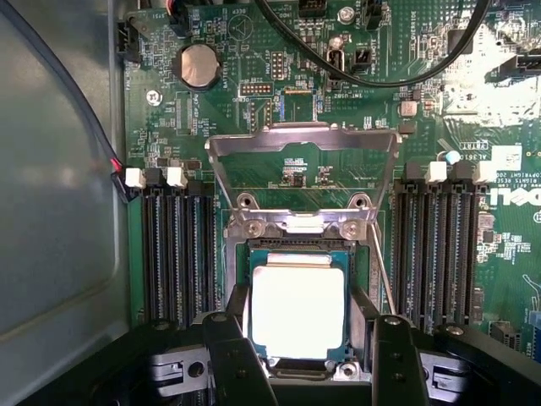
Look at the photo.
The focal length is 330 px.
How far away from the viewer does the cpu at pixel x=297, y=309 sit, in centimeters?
14.3 centimeters
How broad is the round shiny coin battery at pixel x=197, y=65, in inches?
0.9 inches
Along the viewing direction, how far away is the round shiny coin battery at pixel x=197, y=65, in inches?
6.3 inches
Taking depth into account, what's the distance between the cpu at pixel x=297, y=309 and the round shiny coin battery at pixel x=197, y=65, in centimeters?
12.3 centimeters
